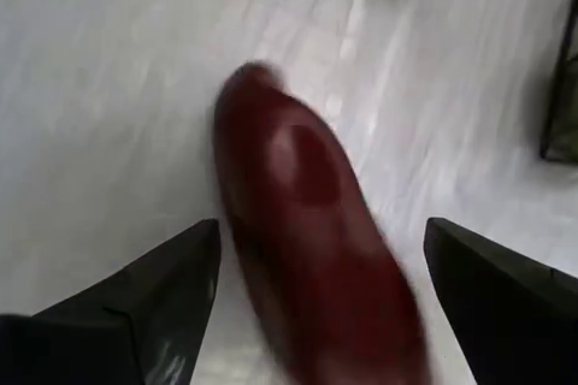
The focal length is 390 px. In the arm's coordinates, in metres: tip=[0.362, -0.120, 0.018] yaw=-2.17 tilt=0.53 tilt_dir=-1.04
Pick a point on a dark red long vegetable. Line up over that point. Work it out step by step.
Dark red long vegetable: pixel (300, 209)
Going straight down, the gripper lands at: (319, 236)
Error right in the picture ≈ -0.005 m
Error up in the picture ≈ 0.007 m
Picture right, in the arm's axes = (cos(yaw), sin(yaw)) = (cos(-2.17), sin(-2.17)) = (-0.564, -0.826)
Picture up, in the arm's axes = (-sin(yaw), cos(yaw)) = (0.826, -0.564)
Move = error right × picture right + error up × picture up = -0.005 × (-0.564, -0.826) + 0.007 × (0.826, -0.564) = (0.009, 0.000) m
Target = tip + move = (0.362, -0.120) + (0.009, 0.000) = (0.371, -0.120) m
Distance to move = √(0.009² + 0.000²) = 0.009 m
Lined up before moving (within 0.02 m)? 0.009 < 0.02, so yes
